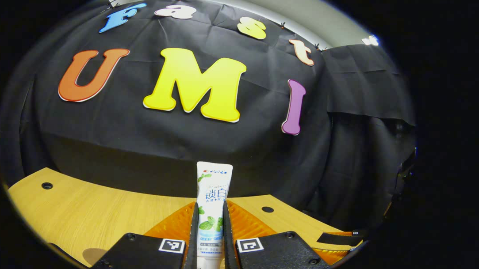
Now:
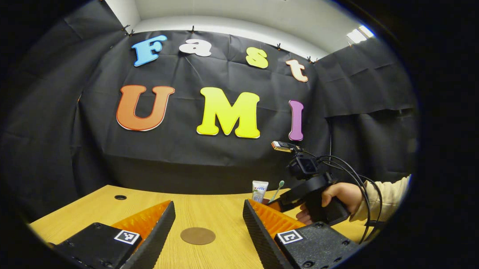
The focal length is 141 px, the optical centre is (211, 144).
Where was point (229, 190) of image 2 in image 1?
[181, 192]
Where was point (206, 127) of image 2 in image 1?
[158, 98]
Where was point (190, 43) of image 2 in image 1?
[171, 8]
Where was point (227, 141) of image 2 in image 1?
[187, 122]
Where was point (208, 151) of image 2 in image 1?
[155, 134]
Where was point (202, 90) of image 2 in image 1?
[164, 50]
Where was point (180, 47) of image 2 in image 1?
[157, 12]
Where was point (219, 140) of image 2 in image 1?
[174, 119]
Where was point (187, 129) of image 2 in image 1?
[131, 101]
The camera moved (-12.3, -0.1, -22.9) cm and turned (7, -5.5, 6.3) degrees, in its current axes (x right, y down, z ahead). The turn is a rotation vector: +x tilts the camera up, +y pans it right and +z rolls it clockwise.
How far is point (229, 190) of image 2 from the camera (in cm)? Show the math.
Match in image 1: (181, 192)
Lens distortion: too large to triangulate
Depth ≈ 68.9 cm
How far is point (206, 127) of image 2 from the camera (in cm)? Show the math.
Match in image 1: (158, 98)
Lens distortion: too large to triangulate
Depth ≈ 67.3 cm
